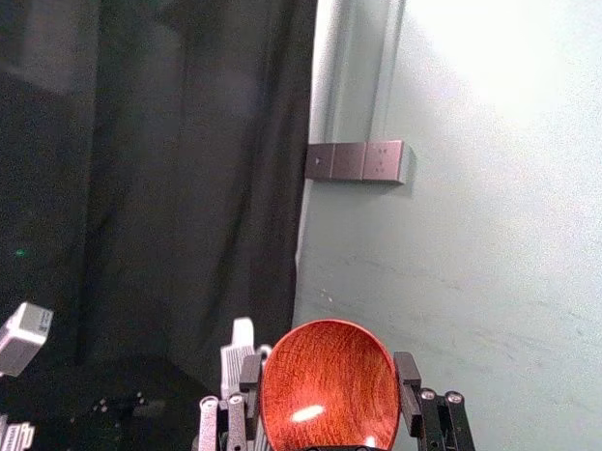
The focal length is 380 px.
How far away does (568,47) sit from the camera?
24.97 inches

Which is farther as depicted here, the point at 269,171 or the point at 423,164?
the point at 269,171

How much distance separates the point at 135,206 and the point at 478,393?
761 mm

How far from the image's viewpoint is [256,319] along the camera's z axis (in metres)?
0.96

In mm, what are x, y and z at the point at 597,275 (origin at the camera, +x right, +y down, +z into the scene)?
(468, 79, 593)

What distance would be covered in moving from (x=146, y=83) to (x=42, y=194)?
28.8 centimetres

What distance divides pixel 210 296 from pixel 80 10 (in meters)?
0.62

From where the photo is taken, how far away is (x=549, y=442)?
61.7 cm

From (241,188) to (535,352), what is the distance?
2.226 feet

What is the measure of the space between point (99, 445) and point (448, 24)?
0.90 metres

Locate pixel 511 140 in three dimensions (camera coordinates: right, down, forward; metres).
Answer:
(0.382, -0.154, 0.684)

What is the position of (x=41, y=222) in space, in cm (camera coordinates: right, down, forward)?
(-46.5, -0.5, 67.5)

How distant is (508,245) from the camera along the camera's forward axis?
0.68m

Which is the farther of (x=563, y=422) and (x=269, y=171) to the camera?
(x=269, y=171)

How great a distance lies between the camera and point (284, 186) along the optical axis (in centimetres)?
94.8

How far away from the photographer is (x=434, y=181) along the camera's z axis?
0.78m

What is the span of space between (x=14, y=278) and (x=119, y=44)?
466mm

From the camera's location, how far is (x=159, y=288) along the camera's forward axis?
0.84 metres

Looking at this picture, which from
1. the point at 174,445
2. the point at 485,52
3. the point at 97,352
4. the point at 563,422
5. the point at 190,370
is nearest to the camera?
the point at 174,445

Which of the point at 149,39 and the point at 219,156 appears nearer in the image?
the point at 149,39

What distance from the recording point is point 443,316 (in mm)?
745

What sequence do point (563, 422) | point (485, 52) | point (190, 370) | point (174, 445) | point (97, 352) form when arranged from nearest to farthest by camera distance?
1. point (174, 445)
2. point (563, 422)
3. point (485, 52)
4. point (97, 352)
5. point (190, 370)

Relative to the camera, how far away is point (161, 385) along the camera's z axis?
73.9 centimetres
